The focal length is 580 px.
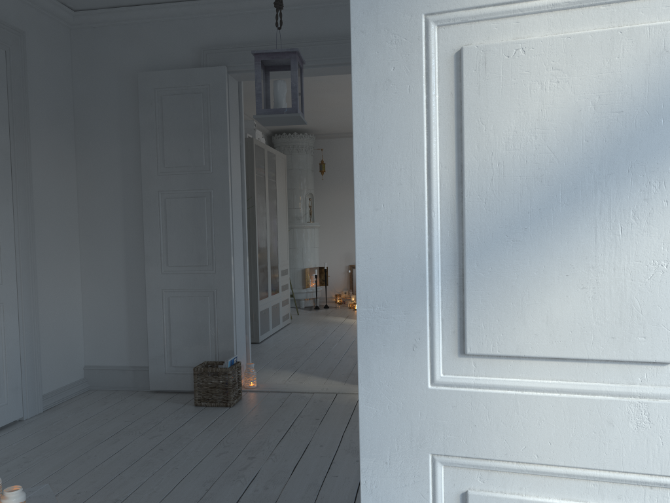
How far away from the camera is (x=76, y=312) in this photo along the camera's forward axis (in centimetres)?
438

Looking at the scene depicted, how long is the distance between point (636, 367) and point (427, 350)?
312 millimetres

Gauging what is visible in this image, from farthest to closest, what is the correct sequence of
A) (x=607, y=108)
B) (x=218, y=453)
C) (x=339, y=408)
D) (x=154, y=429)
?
(x=339, y=408) > (x=154, y=429) > (x=218, y=453) > (x=607, y=108)

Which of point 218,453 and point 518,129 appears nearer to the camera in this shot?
point 518,129

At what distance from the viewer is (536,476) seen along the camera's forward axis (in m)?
0.92

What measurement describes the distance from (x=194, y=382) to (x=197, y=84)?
2084 millimetres

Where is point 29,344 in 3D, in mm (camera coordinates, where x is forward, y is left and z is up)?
(3773, 1985, -537)

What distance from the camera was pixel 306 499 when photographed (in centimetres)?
251

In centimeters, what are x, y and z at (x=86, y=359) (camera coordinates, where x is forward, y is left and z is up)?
(447, 192, -75)

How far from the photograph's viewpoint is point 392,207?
3.16ft

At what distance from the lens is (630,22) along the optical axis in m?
0.85

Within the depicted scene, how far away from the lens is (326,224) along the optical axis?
32.1 ft

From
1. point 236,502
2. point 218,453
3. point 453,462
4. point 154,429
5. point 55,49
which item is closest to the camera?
point 453,462

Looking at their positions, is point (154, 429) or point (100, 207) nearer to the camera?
point (154, 429)

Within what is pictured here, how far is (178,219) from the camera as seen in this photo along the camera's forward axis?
421 centimetres

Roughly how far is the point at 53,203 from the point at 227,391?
1821mm

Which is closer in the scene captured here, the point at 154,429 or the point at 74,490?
the point at 74,490

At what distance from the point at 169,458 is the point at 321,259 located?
22.7ft

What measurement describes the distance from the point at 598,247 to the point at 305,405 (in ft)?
10.7

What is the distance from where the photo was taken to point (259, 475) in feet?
9.10

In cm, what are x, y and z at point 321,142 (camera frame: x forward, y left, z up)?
(973, 22, 201)

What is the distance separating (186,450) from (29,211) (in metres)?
1.92

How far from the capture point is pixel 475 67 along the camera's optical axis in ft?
2.99
